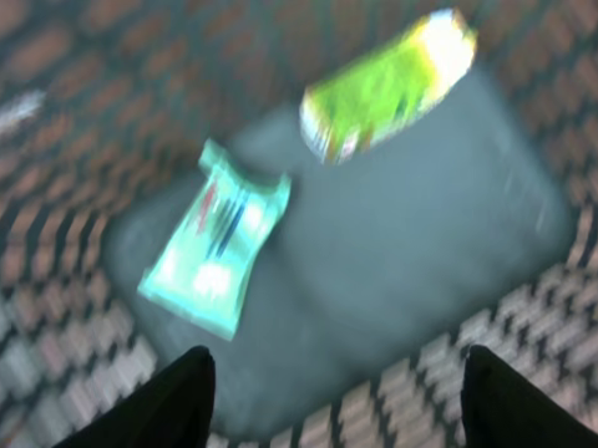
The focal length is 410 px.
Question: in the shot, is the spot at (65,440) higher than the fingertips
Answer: No

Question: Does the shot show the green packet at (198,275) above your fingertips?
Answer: Yes

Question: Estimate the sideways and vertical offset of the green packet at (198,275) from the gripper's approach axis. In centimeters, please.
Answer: Left 10 centimeters and down 10 centimeters

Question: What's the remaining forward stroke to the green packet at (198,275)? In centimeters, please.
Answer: 20 centimeters

